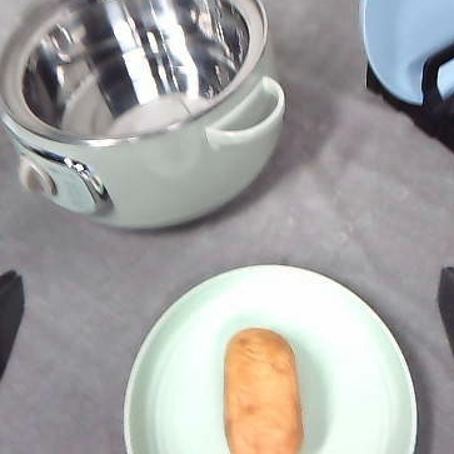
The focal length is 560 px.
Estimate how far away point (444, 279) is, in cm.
10.8
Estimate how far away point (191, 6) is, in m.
0.558
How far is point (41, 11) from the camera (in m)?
0.544
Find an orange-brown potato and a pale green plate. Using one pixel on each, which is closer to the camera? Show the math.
Orange-brown potato: pixel (263, 400), depth ≈ 35.6 cm
Pale green plate: pixel (354, 382), depth ≈ 40.7 cm
Depths: 35.6 < 40.7
Closer to the camera: orange-brown potato
